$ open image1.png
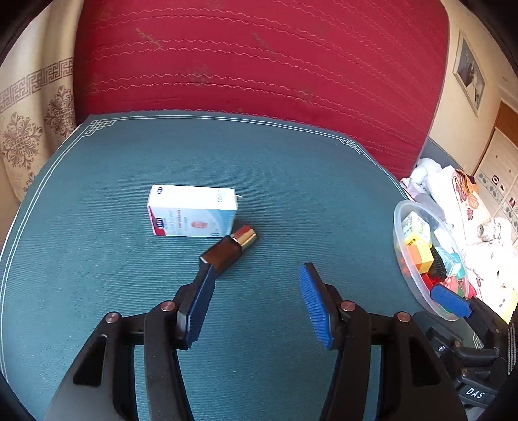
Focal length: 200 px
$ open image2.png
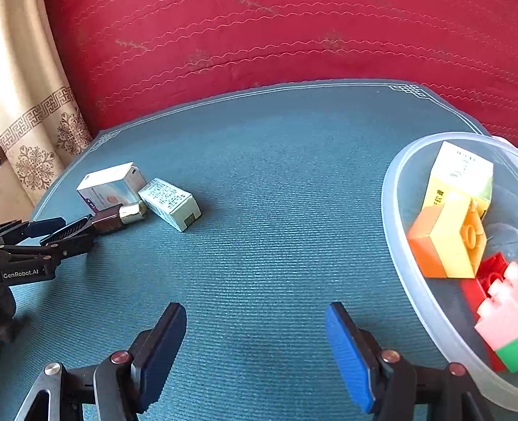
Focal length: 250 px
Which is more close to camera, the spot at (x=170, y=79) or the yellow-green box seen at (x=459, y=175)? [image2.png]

The yellow-green box seen at (x=459, y=175)

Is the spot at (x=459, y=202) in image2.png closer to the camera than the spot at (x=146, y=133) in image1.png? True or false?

True

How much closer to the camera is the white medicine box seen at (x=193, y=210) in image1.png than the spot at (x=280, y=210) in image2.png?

1.7 in

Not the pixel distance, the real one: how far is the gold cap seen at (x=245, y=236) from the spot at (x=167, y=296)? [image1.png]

3.4 in

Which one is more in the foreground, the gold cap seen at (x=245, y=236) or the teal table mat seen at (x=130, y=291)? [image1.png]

The teal table mat

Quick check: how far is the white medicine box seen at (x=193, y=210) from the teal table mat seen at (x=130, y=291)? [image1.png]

3.5 in

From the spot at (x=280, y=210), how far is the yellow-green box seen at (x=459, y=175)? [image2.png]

5.3 in

